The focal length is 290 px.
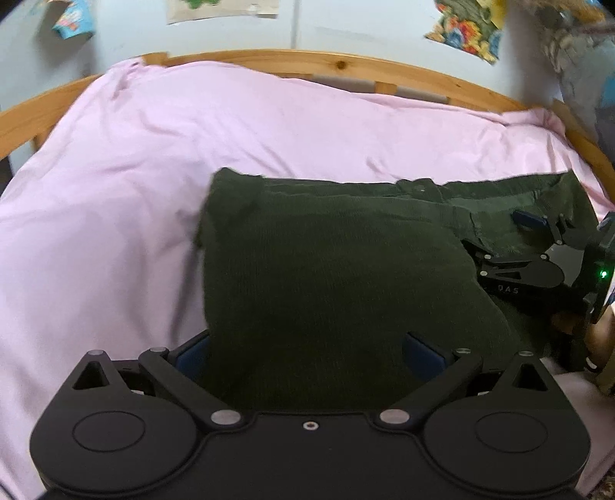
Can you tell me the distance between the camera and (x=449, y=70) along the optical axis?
562 mm

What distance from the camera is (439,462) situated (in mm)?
42

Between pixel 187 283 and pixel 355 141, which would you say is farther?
pixel 355 141

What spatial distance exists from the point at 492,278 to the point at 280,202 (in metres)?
0.211

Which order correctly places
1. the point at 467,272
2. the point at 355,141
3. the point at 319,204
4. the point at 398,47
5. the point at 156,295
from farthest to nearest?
the point at 398,47 > the point at 355,141 > the point at 319,204 > the point at 467,272 > the point at 156,295

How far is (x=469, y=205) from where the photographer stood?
0.309 m

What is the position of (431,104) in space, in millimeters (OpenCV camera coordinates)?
(276, -375, 556)

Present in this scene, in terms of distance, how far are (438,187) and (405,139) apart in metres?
0.227

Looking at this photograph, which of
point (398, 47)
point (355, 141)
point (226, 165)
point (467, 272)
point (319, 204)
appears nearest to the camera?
point (467, 272)

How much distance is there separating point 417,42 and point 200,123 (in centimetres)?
58.0

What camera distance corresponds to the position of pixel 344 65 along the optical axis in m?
0.509

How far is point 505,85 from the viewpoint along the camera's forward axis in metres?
0.567

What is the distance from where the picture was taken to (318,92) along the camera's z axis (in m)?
0.509

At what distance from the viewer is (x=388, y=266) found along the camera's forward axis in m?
0.218

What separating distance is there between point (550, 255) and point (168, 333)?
0.360 m

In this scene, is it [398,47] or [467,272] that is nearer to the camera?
[467,272]

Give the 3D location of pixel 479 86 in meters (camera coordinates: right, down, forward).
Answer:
(0.417, -0.446, 0.529)

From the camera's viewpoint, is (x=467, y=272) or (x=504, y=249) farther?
(x=504, y=249)

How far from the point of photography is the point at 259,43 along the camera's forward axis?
51.6 cm

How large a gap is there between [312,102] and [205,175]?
0.318 metres

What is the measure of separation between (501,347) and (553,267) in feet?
0.369

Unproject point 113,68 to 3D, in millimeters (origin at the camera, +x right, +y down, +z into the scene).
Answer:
(-342, -335, 312)

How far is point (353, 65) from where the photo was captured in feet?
1.673
